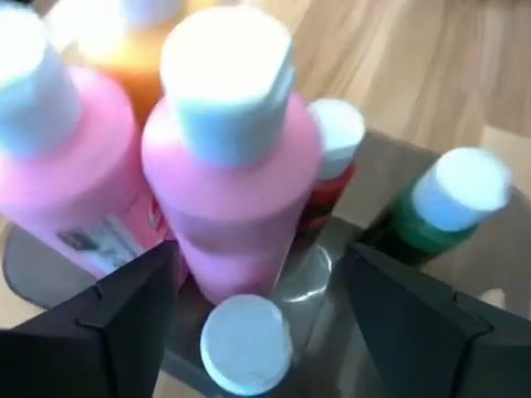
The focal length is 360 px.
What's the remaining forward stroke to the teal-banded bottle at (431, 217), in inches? 1.4
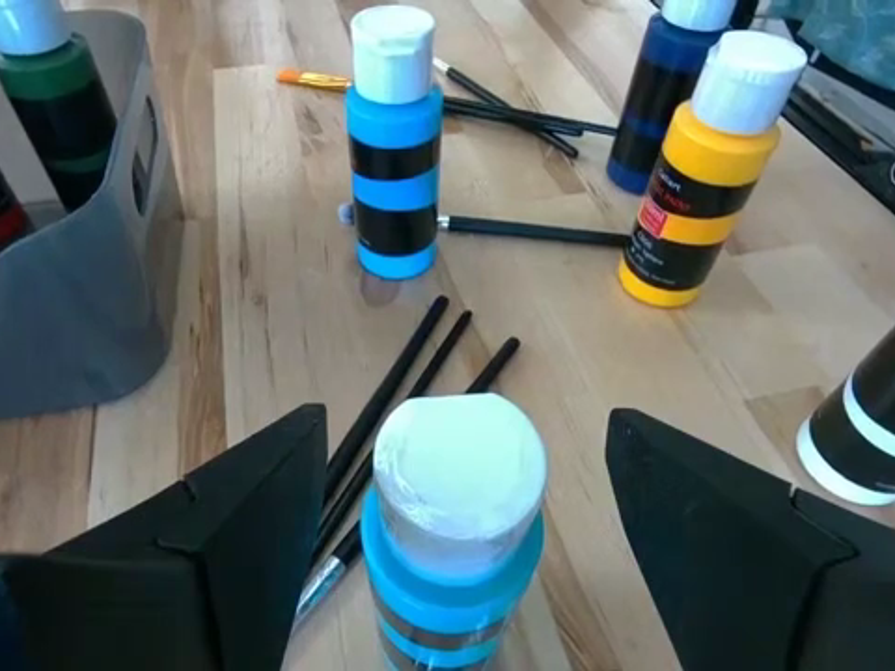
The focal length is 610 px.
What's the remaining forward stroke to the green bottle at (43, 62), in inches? 5.3
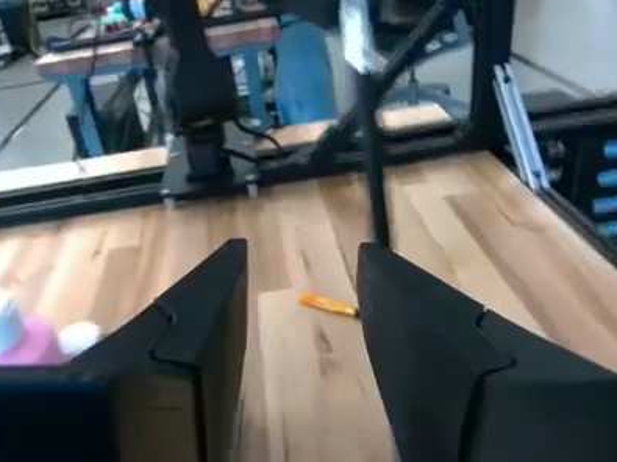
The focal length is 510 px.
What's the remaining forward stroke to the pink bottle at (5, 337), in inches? 4.4
